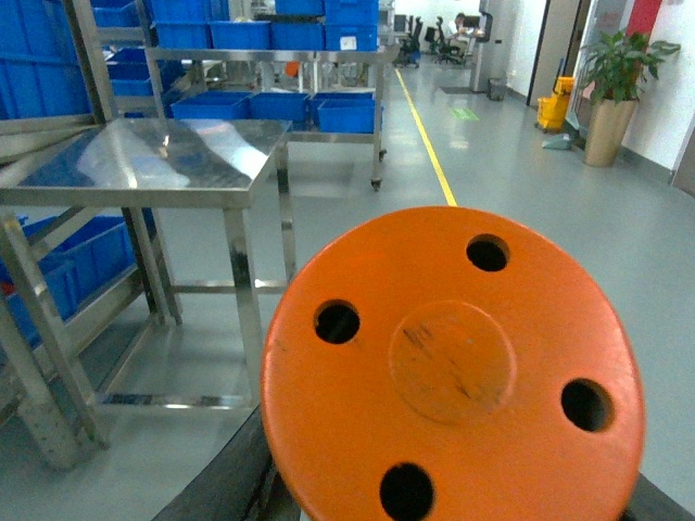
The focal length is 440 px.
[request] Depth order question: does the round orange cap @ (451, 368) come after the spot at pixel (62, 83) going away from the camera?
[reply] no
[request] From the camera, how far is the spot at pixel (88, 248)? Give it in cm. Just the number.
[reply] 136.4
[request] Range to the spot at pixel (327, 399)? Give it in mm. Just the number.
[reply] 74
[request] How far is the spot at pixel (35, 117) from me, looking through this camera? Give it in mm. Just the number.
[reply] 1104
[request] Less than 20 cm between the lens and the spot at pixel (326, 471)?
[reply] yes
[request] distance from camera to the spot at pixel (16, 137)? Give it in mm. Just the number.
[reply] 975
